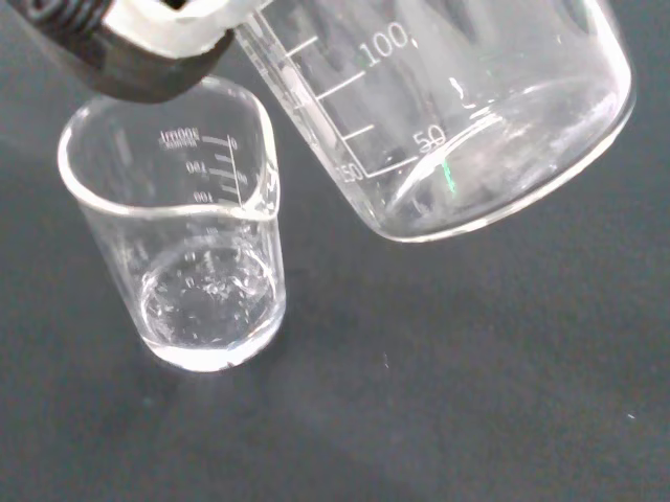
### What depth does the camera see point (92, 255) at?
Around 30.7 centimetres.

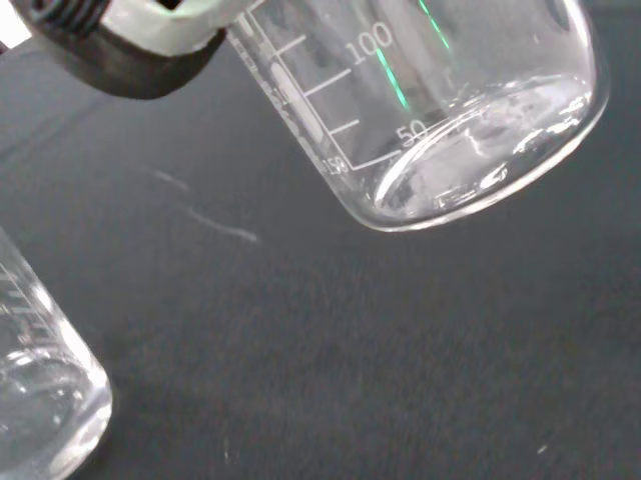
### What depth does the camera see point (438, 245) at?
Around 26.3 centimetres.

